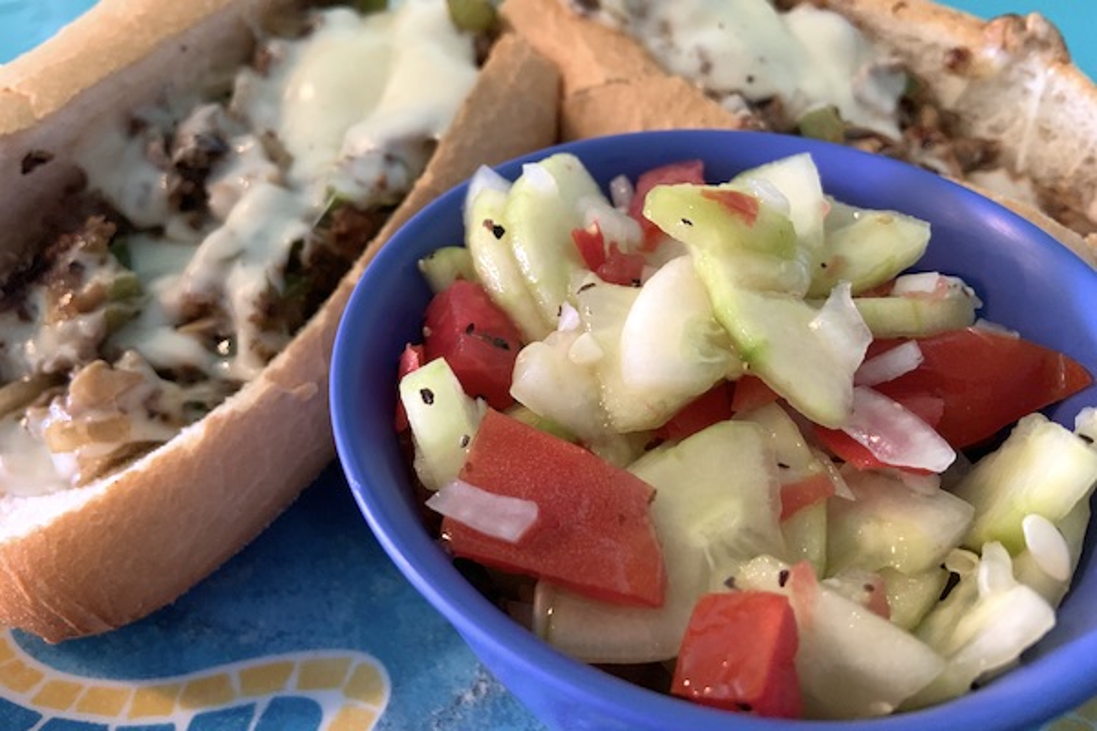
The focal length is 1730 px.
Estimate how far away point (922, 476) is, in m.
0.24
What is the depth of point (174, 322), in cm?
32.3
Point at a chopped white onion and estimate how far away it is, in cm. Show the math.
Position in the image: (485, 510)
Edges: (430, 496), (536, 521)
Span in pixels = √((536 − 430)² + (521 − 496)²) = 109 px
True span ≈ 1.5 cm
Distance = focal length × true span / span in pixels = 1730 × 1.5 / 109 = 23.8 cm
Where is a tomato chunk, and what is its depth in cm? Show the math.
Position in the image: (569, 516)
Edges: (470, 448), (664, 587)
Span in pixels = √((664 − 470)² + (587 − 448)²) = 239 px
True span ≈ 3.2 cm
Distance = focal length × true span / span in pixels = 1730 × 3.2 / 239 = 23.2 cm
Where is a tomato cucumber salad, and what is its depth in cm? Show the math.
Position in the image: (741, 439)
Edges: (428, 307), (1070, 576)
Span in pixels = √((1070 − 428)² + (576 − 307)²) = 696 px
True span ≈ 9.8 cm
Distance = focal length × true span / span in pixels = 1730 × 9.8 / 696 = 24.4 cm
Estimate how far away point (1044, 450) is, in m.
0.24
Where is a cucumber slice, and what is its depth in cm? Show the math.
Position in the image: (766, 295)
Edges: (682, 185), (851, 406)
Span in pixels = √((851 − 682)² + (406 − 185)²) = 278 px
True span ≈ 4.0 cm
Distance = focal length × true span / span in pixels = 1730 × 4.0 / 278 = 24.9 cm
